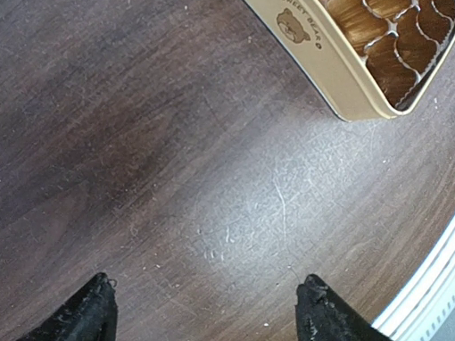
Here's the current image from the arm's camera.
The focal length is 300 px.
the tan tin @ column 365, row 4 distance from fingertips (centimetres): 20
